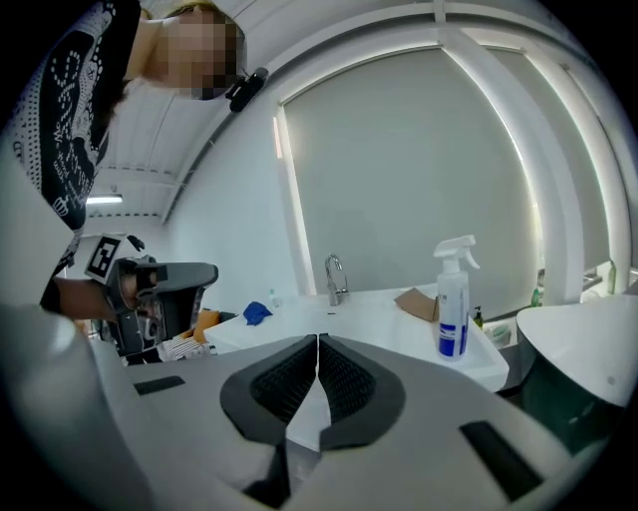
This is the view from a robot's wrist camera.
How far away does the point at <216, 169> sit from the point where this was shot?

1472 millimetres.

For this image, determine the depth of the point at <245, 280>.

1255 millimetres.

Nearer to camera: the point at <321, 277>, or the point at <358, 198>?

The point at <358, 198>.

Give an estimate of the distance between the point at <222, 135> and the point at <245, 280>.

1911 millimetres.

Under 3000 millimetres from the camera, the point at <222, 135>?

Yes.

What distance separates the point at <378, 332> from the camera?

454 millimetres.

distance from camera to the point at <395, 311>?

562 millimetres.

